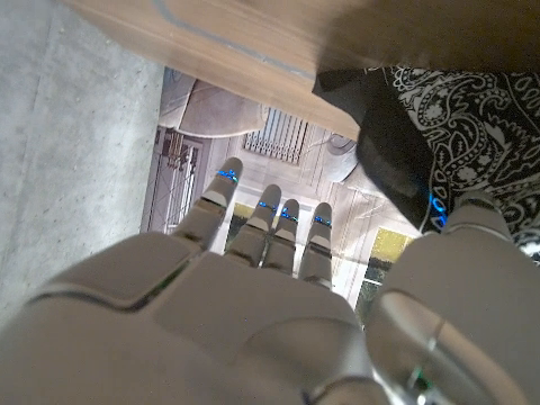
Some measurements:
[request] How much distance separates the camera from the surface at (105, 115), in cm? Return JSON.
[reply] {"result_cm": 59.4}
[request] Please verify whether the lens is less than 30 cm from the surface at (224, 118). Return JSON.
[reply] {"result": false}
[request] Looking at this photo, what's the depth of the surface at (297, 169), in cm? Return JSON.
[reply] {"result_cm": 60.3}
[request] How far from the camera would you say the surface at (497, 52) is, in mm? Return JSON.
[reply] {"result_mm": 145}
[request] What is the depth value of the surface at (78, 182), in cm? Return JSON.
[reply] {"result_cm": 58.3}
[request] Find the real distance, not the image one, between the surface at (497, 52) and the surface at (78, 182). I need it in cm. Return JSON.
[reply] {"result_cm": 69.4}
